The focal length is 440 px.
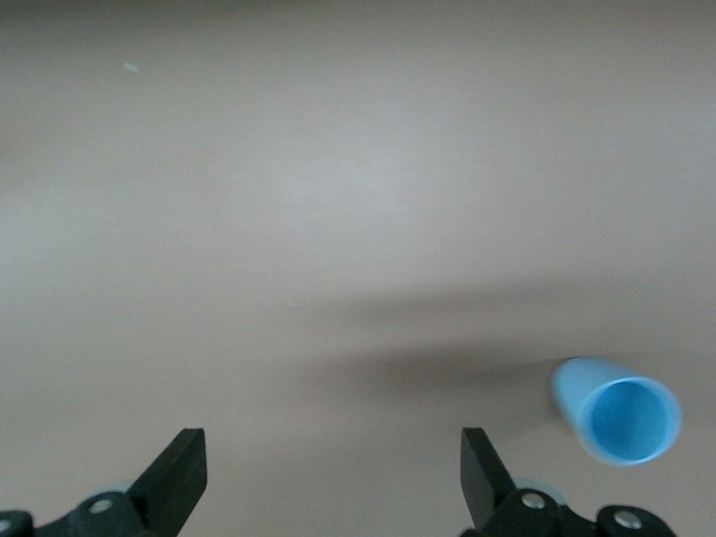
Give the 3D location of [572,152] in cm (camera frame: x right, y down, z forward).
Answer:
(21.7, -12.4, 44.3)

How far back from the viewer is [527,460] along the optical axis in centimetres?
49.3

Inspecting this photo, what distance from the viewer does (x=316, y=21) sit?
17.50 inches

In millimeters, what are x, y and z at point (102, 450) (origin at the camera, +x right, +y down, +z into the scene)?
(-321, 219, 532)

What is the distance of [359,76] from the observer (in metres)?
0.449

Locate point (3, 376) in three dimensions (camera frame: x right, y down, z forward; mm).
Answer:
(-439, 127, 528)

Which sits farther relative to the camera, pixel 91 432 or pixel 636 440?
pixel 91 432

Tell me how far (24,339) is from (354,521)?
456 millimetres

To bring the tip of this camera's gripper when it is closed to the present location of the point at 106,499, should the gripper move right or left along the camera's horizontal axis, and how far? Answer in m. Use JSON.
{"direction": "left", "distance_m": 0.052}

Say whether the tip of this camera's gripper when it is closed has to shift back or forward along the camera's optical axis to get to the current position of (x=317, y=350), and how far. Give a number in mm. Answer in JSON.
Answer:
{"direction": "forward", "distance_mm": 329}

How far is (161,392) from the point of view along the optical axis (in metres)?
0.515

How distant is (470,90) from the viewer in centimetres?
44.2

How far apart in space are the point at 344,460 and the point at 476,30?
49.1cm

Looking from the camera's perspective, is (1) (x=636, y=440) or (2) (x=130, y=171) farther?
(2) (x=130, y=171)

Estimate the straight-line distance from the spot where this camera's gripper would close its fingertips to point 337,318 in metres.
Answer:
0.323

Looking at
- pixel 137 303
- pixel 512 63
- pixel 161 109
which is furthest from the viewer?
pixel 137 303

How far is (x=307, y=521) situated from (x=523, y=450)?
272 mm

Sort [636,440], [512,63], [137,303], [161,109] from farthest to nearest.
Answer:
1. [137,303]
2. [161,109]
3. [512,63]
4. [636,440]

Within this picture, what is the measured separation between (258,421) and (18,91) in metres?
0.459

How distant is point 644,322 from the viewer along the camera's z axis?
1.515 ft

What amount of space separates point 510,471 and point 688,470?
0.636 feet

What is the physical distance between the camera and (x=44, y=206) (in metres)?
0.495

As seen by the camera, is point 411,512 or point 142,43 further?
point 411,512

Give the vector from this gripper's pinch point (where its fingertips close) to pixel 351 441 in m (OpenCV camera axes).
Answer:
(-0.001, 0.134, 0.341)

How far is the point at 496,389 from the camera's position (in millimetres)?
484

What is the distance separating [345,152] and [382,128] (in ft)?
0.152

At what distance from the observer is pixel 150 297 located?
500 mm
